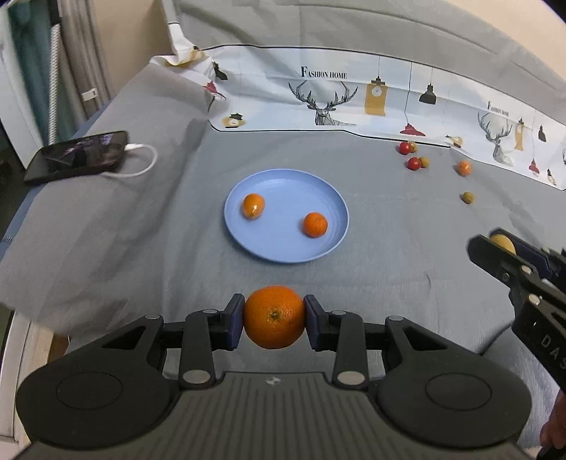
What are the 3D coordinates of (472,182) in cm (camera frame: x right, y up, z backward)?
(49.4, 13.5, -51.4)

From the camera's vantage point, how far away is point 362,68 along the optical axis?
0.563 meters

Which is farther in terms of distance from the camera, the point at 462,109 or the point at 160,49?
the point at 160,49

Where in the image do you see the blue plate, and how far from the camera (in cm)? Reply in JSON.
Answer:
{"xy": [283, 248], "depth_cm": 38.5}

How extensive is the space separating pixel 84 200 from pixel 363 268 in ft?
1.250

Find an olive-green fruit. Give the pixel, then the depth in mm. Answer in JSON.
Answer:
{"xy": [468, 197], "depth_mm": 467}

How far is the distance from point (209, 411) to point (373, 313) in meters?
0.325

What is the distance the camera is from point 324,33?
505 millimetres

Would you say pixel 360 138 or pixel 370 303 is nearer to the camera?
pixel 370 303

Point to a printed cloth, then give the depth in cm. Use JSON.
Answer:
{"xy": [354, 103], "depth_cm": 63.6}

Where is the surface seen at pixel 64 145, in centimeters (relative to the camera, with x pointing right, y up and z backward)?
(-29.6, 12.7, -26.3)

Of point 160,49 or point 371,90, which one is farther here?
point 160,49

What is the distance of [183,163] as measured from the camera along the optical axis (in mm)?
432

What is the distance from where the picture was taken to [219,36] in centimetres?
50.6

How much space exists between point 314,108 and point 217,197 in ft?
1.317

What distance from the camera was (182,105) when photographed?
1.376ft

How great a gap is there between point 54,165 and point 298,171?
0.394 m

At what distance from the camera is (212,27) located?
19.21 inches

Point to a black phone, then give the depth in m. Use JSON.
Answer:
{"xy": [78, 156], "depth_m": 0.255}

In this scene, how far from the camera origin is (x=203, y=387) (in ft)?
0.185

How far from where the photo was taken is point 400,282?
1.177ft
